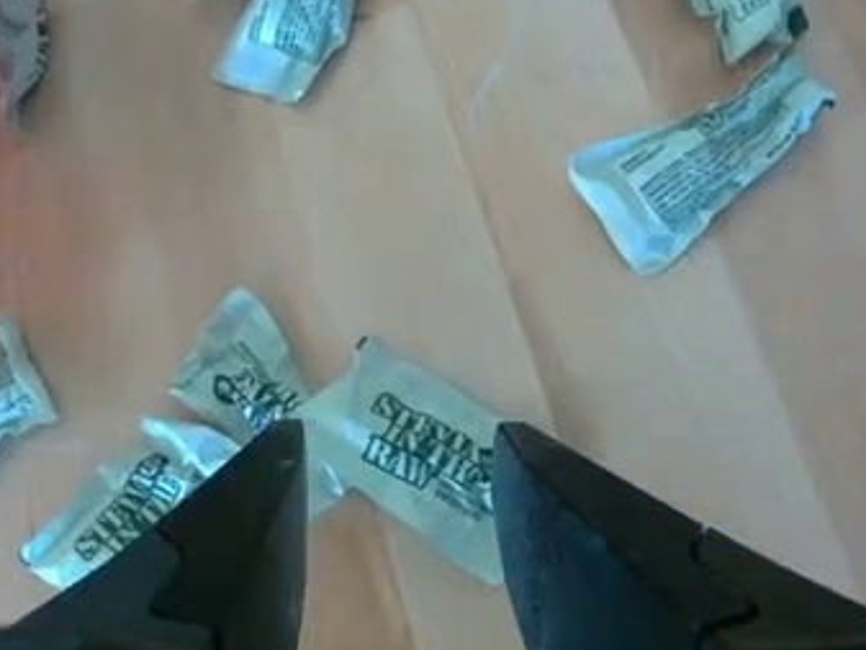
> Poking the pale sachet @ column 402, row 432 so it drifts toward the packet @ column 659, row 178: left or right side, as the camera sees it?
left
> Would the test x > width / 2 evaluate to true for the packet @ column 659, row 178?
yes
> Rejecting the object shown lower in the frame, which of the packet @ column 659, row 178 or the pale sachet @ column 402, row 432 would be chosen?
the packet
